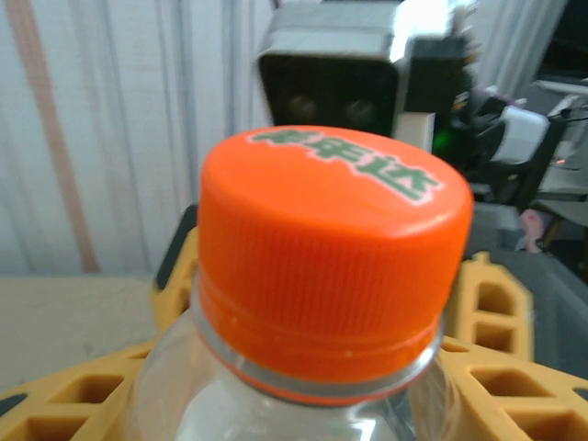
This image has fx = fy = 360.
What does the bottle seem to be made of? Clear plastic
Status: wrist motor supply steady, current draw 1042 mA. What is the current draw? 1042 mA
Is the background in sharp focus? No, it's blurry
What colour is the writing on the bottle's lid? Green with pale edges
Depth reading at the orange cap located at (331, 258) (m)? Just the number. 0.045
